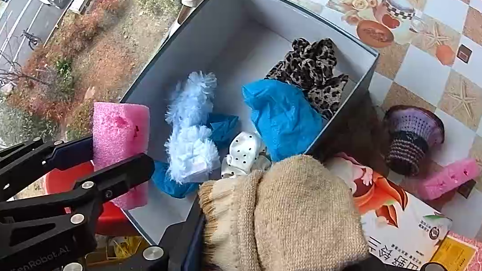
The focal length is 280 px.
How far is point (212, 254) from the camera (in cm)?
8.7
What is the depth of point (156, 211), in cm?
31.6
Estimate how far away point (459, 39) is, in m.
0.290
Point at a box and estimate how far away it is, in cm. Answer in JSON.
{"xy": [243, 30], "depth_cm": 38.5}
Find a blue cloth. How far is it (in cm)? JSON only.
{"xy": [285, 120], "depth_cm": 25.7}
